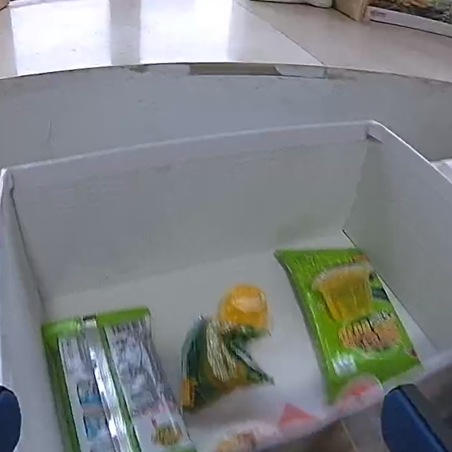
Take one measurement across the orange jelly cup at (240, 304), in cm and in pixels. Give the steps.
True span: about 3.3 cm
Opposite edges: (220, 301), (268, 310)
Span in the image = sqrt((268 - 220)^2 + (310 - 301)^2) = 49 px
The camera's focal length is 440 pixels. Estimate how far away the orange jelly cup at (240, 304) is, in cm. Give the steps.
Depth = focal length * true span / span in the image = 440 * 3.3 / 49 = 29.6 cm
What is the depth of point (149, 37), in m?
0.448
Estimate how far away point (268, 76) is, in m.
0.398
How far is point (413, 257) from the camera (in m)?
0.317
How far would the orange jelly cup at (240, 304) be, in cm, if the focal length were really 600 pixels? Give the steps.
Depth = focal length * true span / span in the image = 600 * 3.3 / 49 = 40.4 cm
